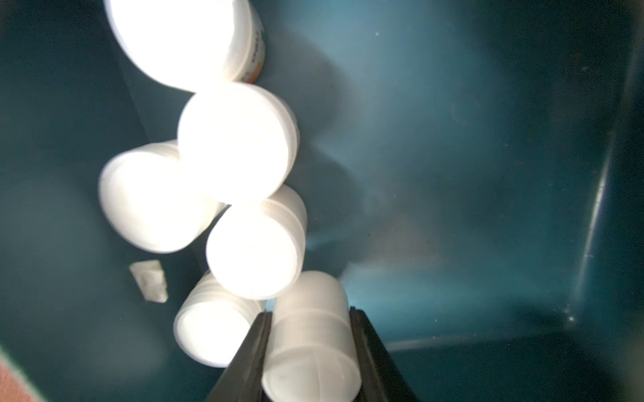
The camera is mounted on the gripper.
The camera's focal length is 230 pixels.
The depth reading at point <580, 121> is 0.09 meters.
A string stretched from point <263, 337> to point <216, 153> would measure 0.06 meters.
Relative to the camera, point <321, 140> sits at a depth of 0.10 meters.
